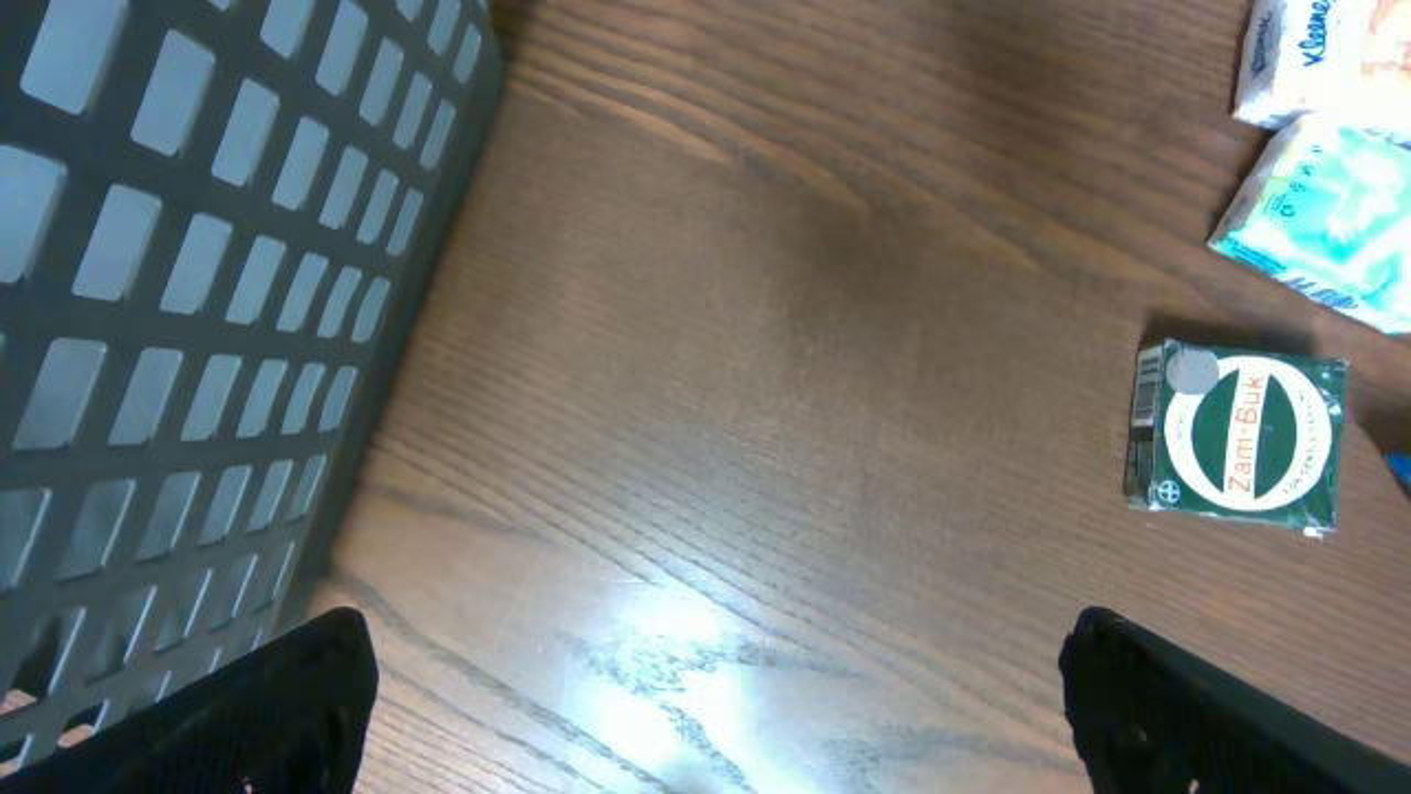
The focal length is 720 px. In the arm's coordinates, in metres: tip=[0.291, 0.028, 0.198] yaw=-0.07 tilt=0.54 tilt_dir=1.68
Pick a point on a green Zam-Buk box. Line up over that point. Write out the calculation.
Green Zam-Buk box: pixel (1237, 409)
Where the gripper would land: (759, 518)
Gap right in the image ≈ 0.173 m
Gap up in the image ≈ 0.044 m
Image right, in the arm's axes = (cos(yaw), sin(yaw)) = (cos(-0.07), sin(-0.07)) = (0.998, -0.070)
Image up, in the arm's axes = (-sin(yaw), cos(yaw)) = (0.070, 0.998)
Move = gap right × image right + gap up × image up = 0.173 × (0.998, -0.070) + 0.044 × (0.070, 0.998) = (0.176, 0.032) m
Goal = tip + move = (0.291, 0.028) + (0.176, 0.032) = (0.467, 0.060) m
Distance to move = √(0.176² + 0.032²) = 0.179 m
Lined up to begin with (within 0.02 m)? 0.179 ≥ 0.02, so no
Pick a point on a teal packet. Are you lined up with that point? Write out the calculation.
Teal packet: pixel (1315, 223)
Where the gripper would land: (759, 518)
Gap right in the image ≈ 0.199 m
Gap up in the image ≈ 0.110 m
Image right, in the arm's axes = (cos(yaw), sin(yaw)) = (cos(-0.07), sin(-0.07)) = (0.998, -0.070)
Image up, in the arm's axes = (-sin(yaw), cos(yaw)) = (0.070, 0.998)
Move = gap right × image right + gap up × image up = 0.199 × (0.998, -0.070) + 0.110 × (0.070, 0.998) = (0.206, 0.096) m
Goal = tip + move = (0.291, 0.028) + (0.206, 0.096) = (0.497, 0.124) m
Distance to move = √(0.206² + 0.096²) = 0.227 m
Lined up (within 0.02 m)? 0.227 ≥ 0.02, so no
